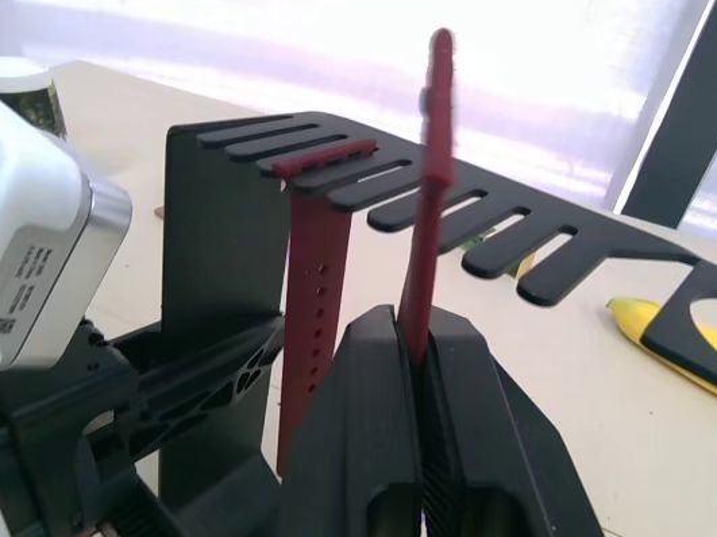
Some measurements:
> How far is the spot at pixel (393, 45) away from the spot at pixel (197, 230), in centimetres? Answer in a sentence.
The vector from the spot at pixel (393, 45) to the spot at pixel (197, 230) has a length of 64.7cm.
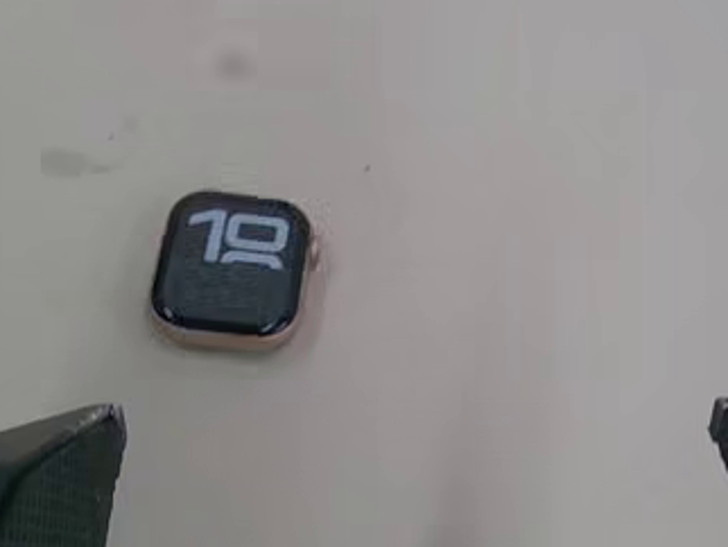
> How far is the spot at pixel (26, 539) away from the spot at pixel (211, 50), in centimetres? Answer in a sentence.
The vector from the spot at pixel (26, 539) to the spot at pixel (211, 50) has a length of 19.7cm.
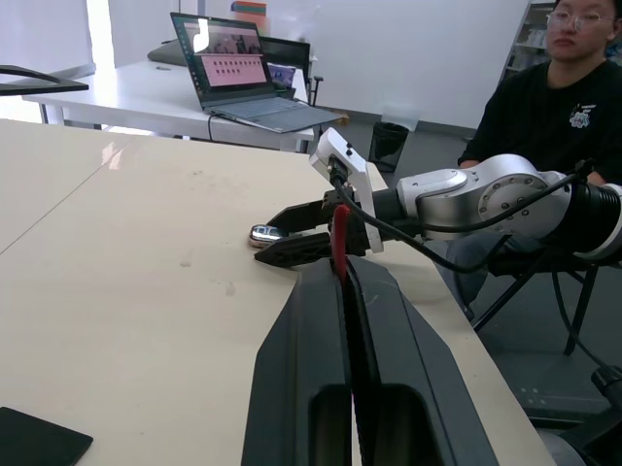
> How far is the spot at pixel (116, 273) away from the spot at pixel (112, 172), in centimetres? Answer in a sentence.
The vector from the spot at pixel (116, 273) to the spot at pixel (112, 172) has a length of 23.3cm.
